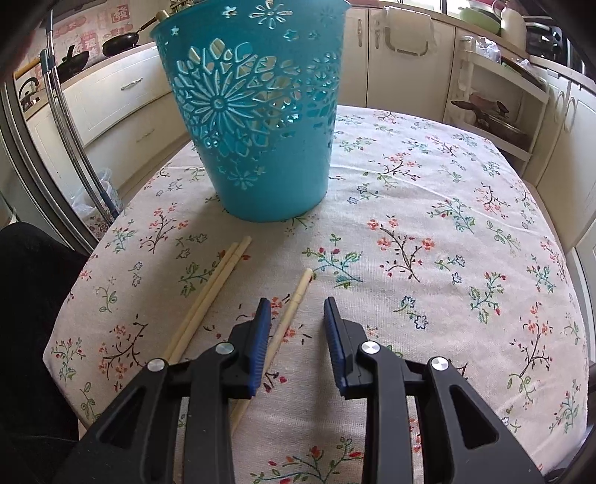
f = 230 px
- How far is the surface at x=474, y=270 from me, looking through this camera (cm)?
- 13.4 centimeters.
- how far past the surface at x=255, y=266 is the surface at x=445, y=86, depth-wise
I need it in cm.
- 48.3 centimeters.
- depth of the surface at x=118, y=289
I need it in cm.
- 14.1 centimeters.
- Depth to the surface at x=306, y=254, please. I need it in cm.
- 15.5 centimeters.
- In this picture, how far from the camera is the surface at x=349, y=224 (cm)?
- 16.9 centimeters.
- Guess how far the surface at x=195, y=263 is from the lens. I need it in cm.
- 15.5 centimeters.
